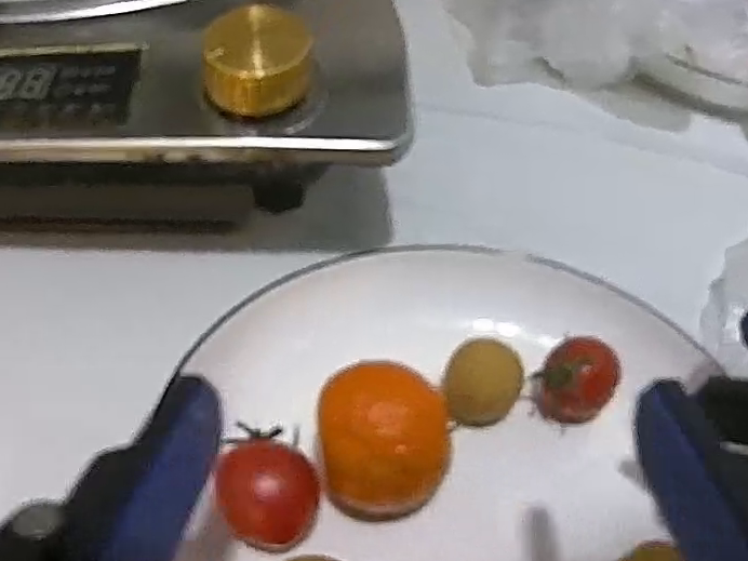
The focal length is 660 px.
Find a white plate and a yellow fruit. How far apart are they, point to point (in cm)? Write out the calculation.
White plate: at (533, 508), depth: about 17.9 cm
Yellow fruit: at (484, 376), depth: about 19.2 cm
Difference across the image: about 4.0 cm
Depth difference = 19.2 - 17.9 = 1.3 cm
Straight-line distance = sqrt(difference across the image^2 + depth difference^2) = sqrt(4.0^2 + 1.3^2) = 4.2 cm
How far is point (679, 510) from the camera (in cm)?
9.2
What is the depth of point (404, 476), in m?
0.15
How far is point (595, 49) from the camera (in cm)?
42.3
